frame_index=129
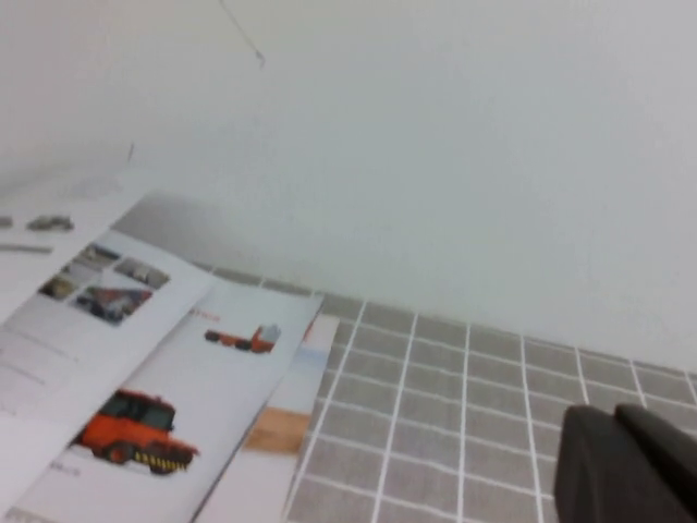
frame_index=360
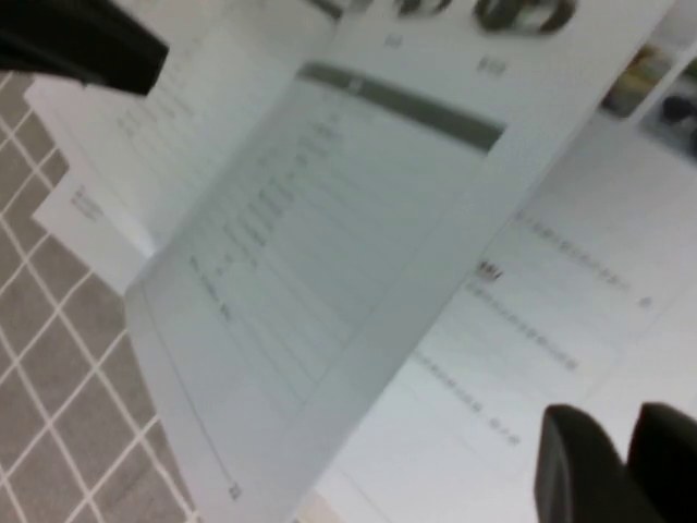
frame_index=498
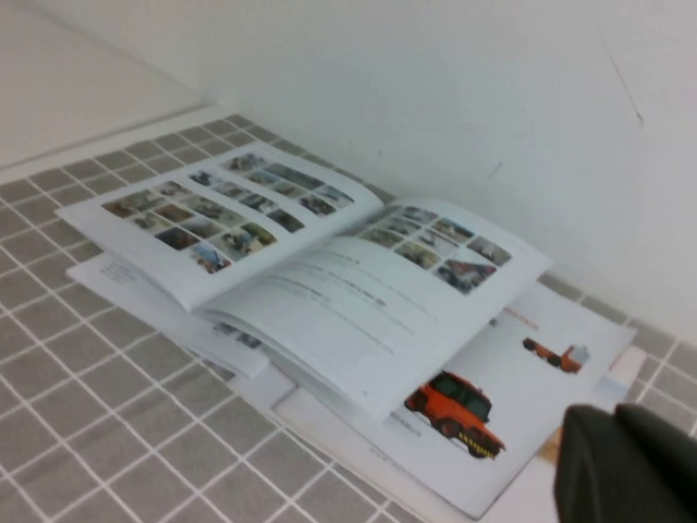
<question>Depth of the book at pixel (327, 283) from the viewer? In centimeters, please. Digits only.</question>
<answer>56</answer>
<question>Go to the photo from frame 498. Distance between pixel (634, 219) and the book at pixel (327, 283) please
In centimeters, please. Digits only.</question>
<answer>29</answer>
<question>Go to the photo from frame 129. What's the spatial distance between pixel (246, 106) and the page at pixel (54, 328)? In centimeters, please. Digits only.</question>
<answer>23</answer>
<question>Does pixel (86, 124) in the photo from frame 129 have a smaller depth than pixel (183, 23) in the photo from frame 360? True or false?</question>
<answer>False</answer>
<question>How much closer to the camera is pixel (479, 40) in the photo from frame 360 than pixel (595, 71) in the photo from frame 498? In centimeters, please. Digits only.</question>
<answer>34</answer>
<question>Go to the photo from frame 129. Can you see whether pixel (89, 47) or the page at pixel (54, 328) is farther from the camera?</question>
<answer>pixel (89, 47)</answer>
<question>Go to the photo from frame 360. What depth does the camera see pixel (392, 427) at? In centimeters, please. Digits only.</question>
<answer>24</answer>
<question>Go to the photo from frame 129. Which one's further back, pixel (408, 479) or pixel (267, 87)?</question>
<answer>pixel (267, 87)</answer>
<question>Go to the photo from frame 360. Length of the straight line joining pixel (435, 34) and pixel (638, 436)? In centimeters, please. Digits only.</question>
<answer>17</answer>
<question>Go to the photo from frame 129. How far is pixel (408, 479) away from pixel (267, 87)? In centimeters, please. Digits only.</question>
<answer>32</answer>
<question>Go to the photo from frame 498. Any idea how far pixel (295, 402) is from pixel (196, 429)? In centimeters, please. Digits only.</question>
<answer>8</answer>
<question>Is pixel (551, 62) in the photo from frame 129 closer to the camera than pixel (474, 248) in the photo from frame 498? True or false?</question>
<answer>True</answer>
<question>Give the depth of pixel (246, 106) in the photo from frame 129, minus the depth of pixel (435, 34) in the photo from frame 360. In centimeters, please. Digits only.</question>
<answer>30</answer>
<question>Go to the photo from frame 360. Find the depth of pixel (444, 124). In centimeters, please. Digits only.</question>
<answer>22</answer>
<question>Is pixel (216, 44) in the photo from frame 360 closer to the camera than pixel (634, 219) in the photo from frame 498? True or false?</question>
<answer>True</answer>
